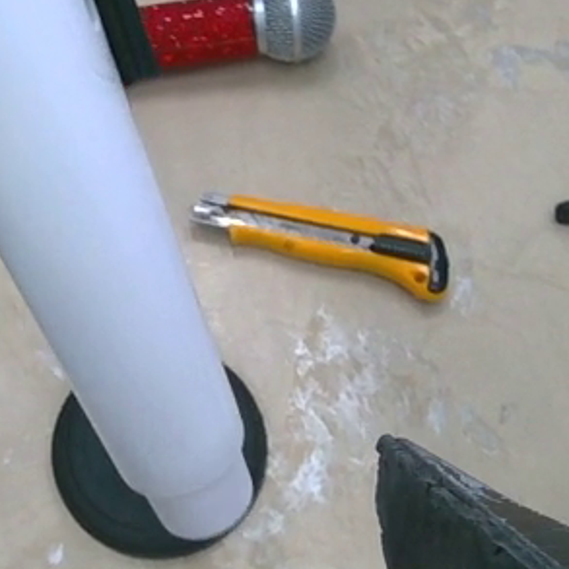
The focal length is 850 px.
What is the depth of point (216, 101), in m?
0.522
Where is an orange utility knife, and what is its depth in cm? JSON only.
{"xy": [319, 235], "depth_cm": 46.1}
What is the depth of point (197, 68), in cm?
53.3
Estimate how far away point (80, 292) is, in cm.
15.2
